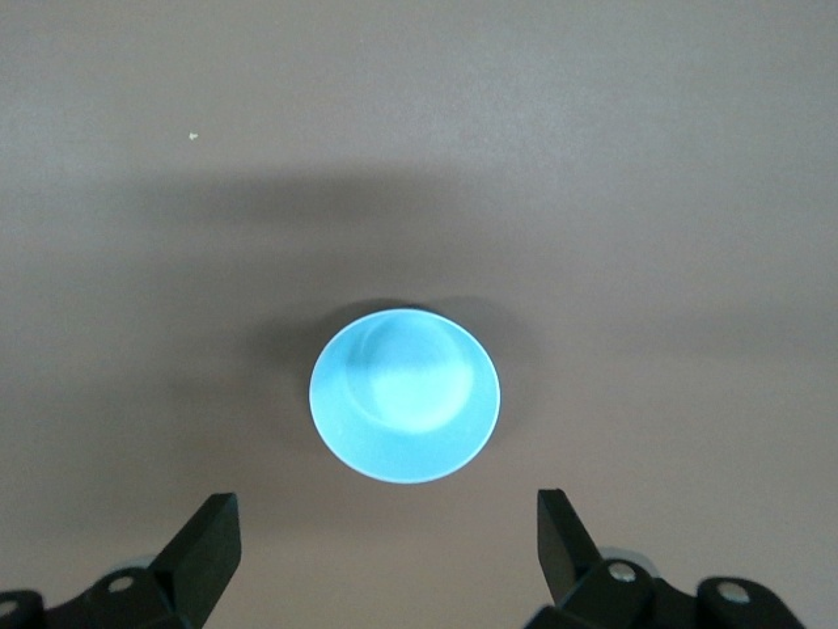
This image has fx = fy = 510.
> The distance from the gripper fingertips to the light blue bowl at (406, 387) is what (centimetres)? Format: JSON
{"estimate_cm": 19.8}
